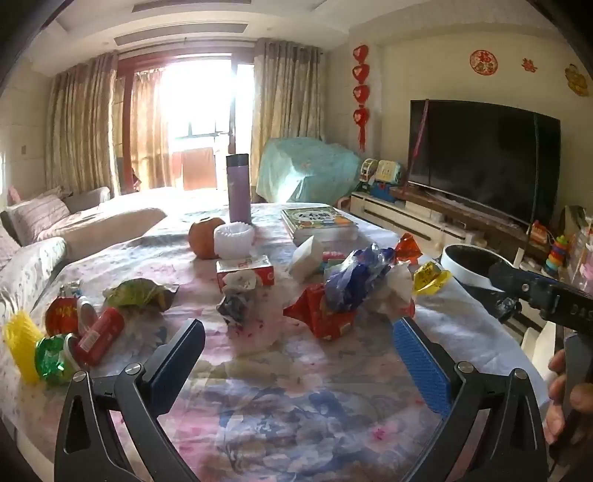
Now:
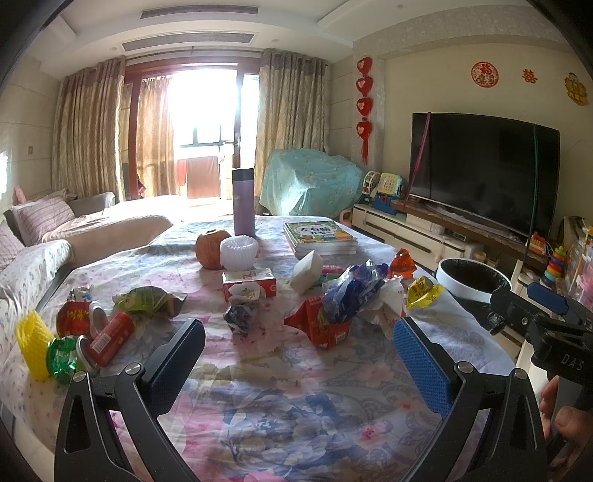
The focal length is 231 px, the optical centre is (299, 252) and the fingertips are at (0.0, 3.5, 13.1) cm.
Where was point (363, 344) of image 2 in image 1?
[370, 334]
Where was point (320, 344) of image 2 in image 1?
[323, 336]
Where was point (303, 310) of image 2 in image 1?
[304, 299]
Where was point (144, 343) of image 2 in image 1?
[134, 339]
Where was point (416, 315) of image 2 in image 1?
[424, 303]
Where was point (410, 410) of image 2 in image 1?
[423, 407]
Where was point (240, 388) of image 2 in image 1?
[236, 387]
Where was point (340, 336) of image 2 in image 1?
[345, 327]
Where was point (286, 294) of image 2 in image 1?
[285, 282]
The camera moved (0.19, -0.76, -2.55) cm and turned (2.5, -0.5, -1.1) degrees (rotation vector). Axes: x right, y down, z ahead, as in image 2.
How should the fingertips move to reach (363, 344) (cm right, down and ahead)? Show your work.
Match in image 1: (370, 334)
Lens distortion: small
With the camera's turn undone = (370, 334) rotated by (-2.5, 0.5, 1.1) degrees = (372, 347)
Disparity in x = 372 - 363 = 9 px, too small to triangulate
Depth by eye ≈ 27.4 cm
Right of the camera ≈ 8.3 cm
Down from the camera ≈ 11.9 cm
From the fingertips = (right, down, depth) - fingertips = (8.3, 11.9, 27.4) - (0.0, 3.5, 13.1) = (8.3, 8.4, 14.3) cm
Would closing now pinch that exact spot? no
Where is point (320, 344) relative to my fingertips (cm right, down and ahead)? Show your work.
Match in image 1: (323, 336)
Lens distortion: small
With the camera's turn undone = (323, 336) rotated by (-2.5, 0.5, 1.1) degrees = (324, 348)
Disparity in x = 324 - 320 = 4 px, too small to triangulate
Depth by eye ≈ 27.2 cm
Right of the camera ≈ 2.6 cm
Down from the camera ≈ 11.5 cm
From the fingertips = (right, down, depth) - fingertips = (2.6, 11.5, 27.2) - (0.0, 3.5, 13.1) = (2.6, 8.0, 14.1) cm
Would closing now pinch that exact spot? no
